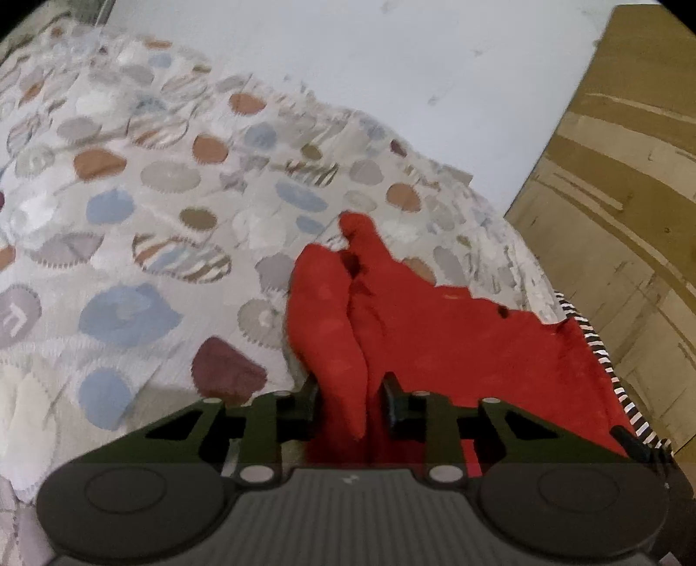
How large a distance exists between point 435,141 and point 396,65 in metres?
0.393

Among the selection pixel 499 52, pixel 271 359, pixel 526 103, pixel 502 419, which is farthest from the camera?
pixel 526 103

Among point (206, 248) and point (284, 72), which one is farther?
point (284, 72)

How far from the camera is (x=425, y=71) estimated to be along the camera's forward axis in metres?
1.099

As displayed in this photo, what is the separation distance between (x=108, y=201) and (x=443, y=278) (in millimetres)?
380

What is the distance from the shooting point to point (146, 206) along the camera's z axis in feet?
0.803

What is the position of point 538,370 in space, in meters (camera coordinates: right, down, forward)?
(0.193, 0.070, 0.290)

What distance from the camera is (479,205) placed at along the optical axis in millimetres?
678

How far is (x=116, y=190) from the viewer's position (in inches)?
9.28

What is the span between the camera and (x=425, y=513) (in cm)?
4.7

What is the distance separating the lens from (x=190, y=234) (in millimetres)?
250

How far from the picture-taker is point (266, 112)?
41.7cm

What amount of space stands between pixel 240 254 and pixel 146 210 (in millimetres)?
103

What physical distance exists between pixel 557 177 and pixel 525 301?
1072mm

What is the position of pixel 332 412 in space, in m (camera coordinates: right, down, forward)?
(-0.009, 0.048, 0.135)

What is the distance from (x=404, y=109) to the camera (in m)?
1.206

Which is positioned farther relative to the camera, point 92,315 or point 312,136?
point 312,136

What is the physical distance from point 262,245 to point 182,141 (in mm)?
201

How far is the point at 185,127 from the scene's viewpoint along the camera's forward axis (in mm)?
337

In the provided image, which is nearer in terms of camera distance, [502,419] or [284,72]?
[502,419]

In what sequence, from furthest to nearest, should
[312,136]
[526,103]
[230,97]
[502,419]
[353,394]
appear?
[526,103] → [312,136] → [230,97] → [353,394] → [502,419]

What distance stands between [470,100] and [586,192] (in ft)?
2.115

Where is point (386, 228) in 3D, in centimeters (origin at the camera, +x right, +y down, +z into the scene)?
(4.5, -9.6, 41.2)
